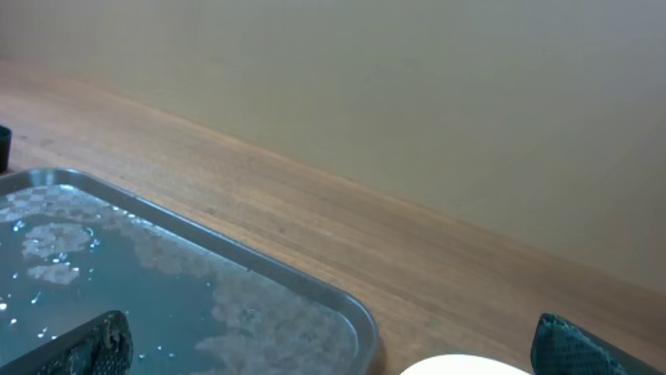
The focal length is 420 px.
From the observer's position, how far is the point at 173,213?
0.43 m

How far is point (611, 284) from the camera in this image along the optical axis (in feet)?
1.79

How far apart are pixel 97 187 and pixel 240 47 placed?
1.009 feet

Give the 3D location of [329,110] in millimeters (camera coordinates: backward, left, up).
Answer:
(-626, 6, 116)

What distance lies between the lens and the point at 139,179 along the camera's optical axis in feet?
1.67

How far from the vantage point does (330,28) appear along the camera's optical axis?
0.58 metres

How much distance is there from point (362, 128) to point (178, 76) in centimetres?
32.7

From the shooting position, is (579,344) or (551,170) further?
(551,170)

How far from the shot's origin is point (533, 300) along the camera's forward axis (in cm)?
46.9

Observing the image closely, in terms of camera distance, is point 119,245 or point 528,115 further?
point 528,115

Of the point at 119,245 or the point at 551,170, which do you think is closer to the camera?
the point at 119,245

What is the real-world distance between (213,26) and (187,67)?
0.279 feet

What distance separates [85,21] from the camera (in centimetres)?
71.8

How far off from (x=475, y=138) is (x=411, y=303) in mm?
265

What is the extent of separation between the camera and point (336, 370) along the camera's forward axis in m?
0.32

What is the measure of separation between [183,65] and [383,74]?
335mm

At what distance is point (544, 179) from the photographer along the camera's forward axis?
558 mm

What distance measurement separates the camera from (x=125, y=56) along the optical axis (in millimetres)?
715

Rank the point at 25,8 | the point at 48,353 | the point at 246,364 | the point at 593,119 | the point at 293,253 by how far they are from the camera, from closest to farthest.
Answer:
the point at 48,353 → the point at 246,364 → the point at 293,253 → the point at 593,119 → the point at 25,8

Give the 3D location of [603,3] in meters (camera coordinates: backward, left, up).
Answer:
(-0.474, -0.313, 0.213)

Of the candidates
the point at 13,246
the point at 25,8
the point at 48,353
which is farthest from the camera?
the point at 25,8

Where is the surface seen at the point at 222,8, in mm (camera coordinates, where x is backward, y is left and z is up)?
(-628, 169, 273)

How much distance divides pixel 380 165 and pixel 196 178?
264 millimetres
